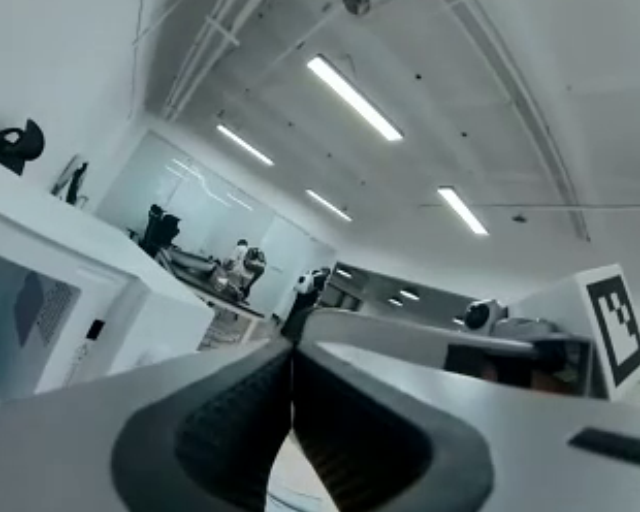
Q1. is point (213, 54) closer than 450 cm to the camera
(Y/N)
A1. Y.

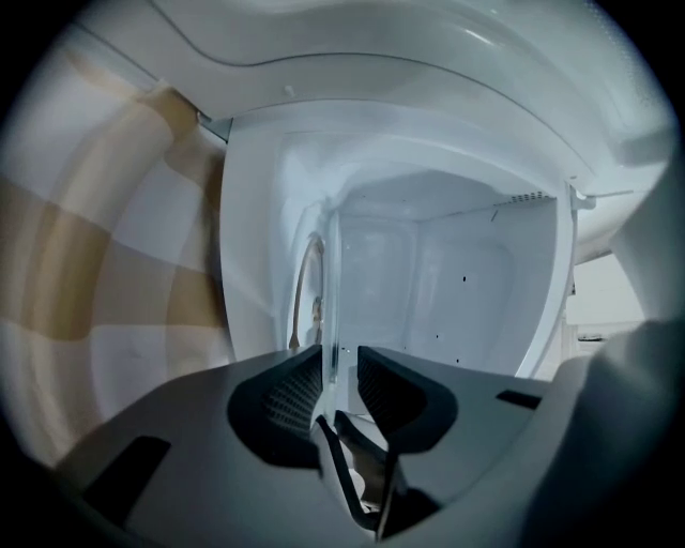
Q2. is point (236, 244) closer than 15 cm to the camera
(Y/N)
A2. Y.

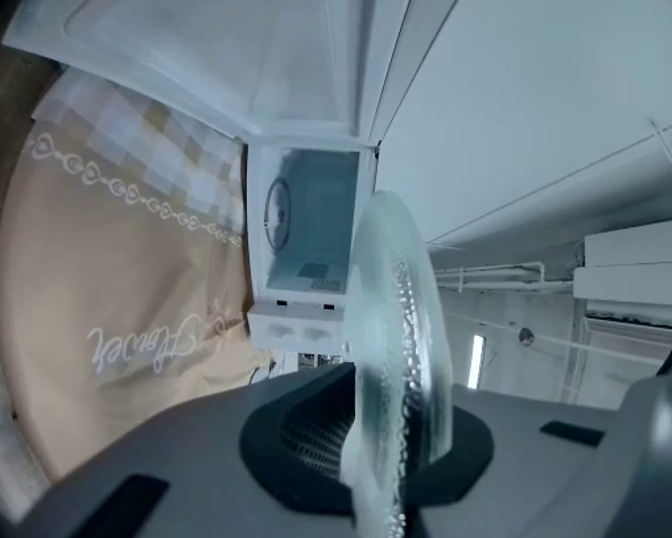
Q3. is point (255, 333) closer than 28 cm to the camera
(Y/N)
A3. N.

